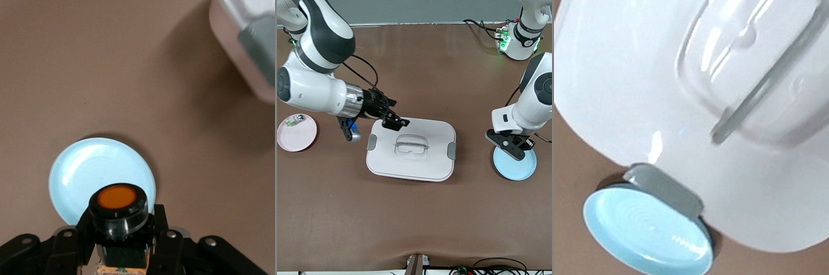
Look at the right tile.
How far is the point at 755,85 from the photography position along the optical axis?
31.6cm

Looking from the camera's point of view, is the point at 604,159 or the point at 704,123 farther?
the point at 604,159

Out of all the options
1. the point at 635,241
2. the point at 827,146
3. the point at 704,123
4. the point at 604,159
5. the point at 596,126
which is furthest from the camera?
the point at 635,241

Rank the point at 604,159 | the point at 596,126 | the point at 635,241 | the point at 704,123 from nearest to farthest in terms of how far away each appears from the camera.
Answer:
the point at 704,123, the point at 596,126, the point at 604,159, the point at 635,241

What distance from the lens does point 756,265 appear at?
69.1 centimetres

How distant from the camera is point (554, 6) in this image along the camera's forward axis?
546 mm

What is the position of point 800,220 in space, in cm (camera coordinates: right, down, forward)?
(8.1, 6.1, 37.5)

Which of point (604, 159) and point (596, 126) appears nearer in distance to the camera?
point (596, 126)

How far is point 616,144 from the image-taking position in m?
0.399

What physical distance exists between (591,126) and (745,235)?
142mm

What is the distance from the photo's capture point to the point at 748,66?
310mm

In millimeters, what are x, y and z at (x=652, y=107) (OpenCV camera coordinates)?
(-25, -19, 362)

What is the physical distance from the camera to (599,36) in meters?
0.341

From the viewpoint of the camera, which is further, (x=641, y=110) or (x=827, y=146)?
(x=641, y=110)

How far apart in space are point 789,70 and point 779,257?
41.6cm

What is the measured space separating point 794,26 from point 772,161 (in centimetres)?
10.1

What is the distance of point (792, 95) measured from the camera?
1.016ft

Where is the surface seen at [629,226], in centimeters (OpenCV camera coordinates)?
(-8.4, 12.5, 73.7)

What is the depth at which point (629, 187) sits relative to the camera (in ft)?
2.182

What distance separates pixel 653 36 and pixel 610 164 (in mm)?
369

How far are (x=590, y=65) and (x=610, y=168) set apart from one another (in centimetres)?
33.0

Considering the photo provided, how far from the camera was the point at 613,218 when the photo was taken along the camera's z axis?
2.425ft

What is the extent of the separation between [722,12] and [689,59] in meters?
0.042
